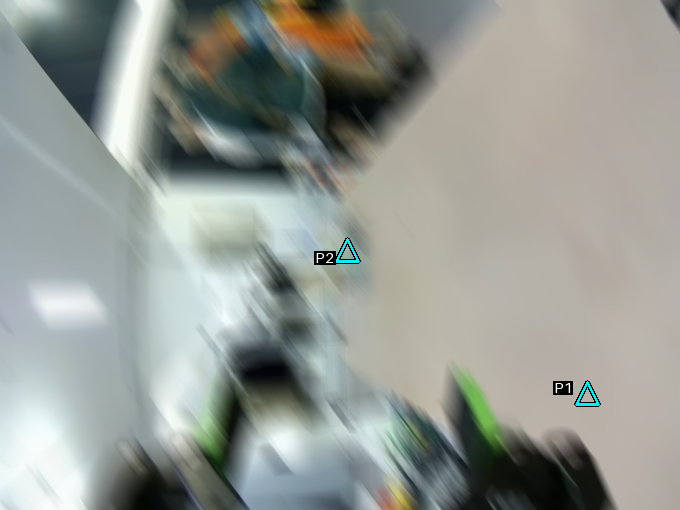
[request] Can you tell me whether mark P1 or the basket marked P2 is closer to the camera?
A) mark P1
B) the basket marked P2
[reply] A
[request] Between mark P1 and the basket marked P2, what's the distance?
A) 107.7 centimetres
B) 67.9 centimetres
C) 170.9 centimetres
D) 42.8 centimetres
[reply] B
